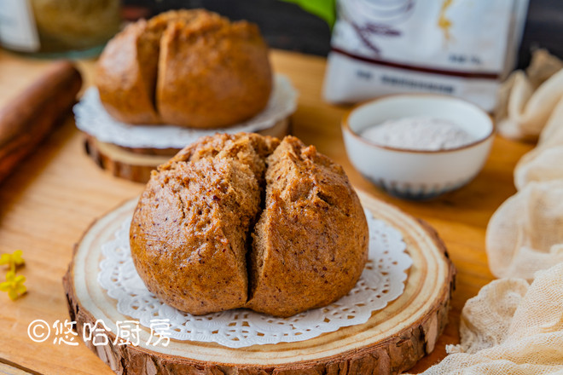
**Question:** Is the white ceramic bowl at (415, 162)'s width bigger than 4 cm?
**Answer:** Yep.

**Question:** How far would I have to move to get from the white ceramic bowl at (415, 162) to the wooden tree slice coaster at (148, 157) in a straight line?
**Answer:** Approx. 14.0 cm.

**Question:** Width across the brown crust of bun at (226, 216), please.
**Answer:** Approx. 9.2 cm.

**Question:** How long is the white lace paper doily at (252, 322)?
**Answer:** Approx. 11.5 cm.

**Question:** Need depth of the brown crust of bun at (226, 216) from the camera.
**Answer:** Approx. 36.8 cm.

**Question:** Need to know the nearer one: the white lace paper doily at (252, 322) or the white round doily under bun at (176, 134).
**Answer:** The white lace paper doily.

